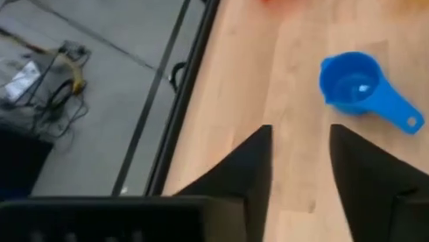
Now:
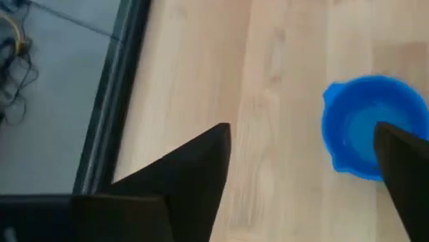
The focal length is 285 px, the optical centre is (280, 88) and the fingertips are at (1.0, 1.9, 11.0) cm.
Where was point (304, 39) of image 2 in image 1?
[312, 44]
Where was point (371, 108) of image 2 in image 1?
[353, 75]
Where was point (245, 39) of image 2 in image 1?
[274, 47]
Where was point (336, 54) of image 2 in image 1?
[333, 51]
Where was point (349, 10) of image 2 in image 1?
[342, 26]
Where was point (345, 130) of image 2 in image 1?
[336, 88]
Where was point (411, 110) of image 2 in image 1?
[373, 73]
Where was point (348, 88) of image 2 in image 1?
[336, 59]
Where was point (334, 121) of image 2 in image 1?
[328, 80]
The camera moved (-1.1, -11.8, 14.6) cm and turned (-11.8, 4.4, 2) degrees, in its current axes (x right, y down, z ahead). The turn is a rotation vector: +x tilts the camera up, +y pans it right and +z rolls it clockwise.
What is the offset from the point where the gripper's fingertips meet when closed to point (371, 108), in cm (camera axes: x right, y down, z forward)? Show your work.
Match in image 1: (353, 75)
Lens distortion: small
With the camera's turn undone = (353, 75) rotated by (11.8, -4.4, -2) degrees = (330, 13)
Parallax in y = 13 − 108 = -95 px
Pixels from centre = 13 − 88 = -75 px
Depth = (focal length × move down − pixels from centre × move ahead) / parallax = (285 × (-11.8) − (-75) × 14.6) / (-95) = (-3363 − (-1095)) / (-95) = -2268 / (-95) = 23.9 cm
Right of the camera = (x − centre x) × depth / focal length = (371 − 280) × 23.9 / 285 = 7.6 cm
Down from the camera = (y − centre y) × depth / focal length = (108 − 88) × 23.9 / 285 = 1.7 cm
From the fingertips = (right, down, depth) − fingertips = (7.6, 1.7, 23.9) − (1.0, 1.9, 11.0) = (6.6, -0.2, 12.9) cm
Would the fingertips close on that exact spot? no
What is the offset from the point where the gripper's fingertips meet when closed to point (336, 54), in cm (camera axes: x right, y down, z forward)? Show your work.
Match in image 1: (333, 51)
Lens distortion: small
With the camera's turn undone = (333, 51) rotated by (11.8, -4.4, -2) degrees = (310, -12)
Parallax in y = -12 − 54 = -66 px
Pixels from centre = -12 − 88 = -100 px
Depth = (focal length × move down − pixels from centre × move ahead) / parallax = (285 × (-11.8) − (-100) × 14.6) / (-66) = (-3363 − (-1460)) / (-66) = -1903 / (-66) = 28.8 cm
Right of the camera = (x − centre x) × depth / focal length = (336 − 280) × 28.8 / 285 = 5.7 cm
Down from the camera = (y − centre y) × depth / focal length = (54 − 88) × 28.8 / 285 = -3.4 cm
From the fingertips = (right, down, depth) − fingertips = (5.7, -3.4, 28.8) − (1.0, 1.9, 11.0) = (4.7, -5.3, 17.8) cm
Would the fingertips close on that exact spot? no
